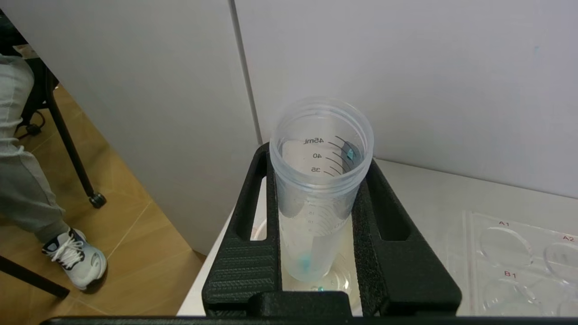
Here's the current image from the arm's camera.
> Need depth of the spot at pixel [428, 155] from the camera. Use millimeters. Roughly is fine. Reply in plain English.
The spot at pixel [428, 155] lies at roughly 315 millimeters from the camera.
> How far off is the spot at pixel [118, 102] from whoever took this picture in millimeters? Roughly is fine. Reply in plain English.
From the viewpoint of this photo, the spot at pixel [118, 102] is 504 millimeters away.
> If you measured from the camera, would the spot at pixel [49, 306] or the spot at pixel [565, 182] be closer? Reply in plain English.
Between the spot at pixel [49, 306] and the spot at pixel [565, 182], the one more in the foreground is the spot at pixel [565, 182].
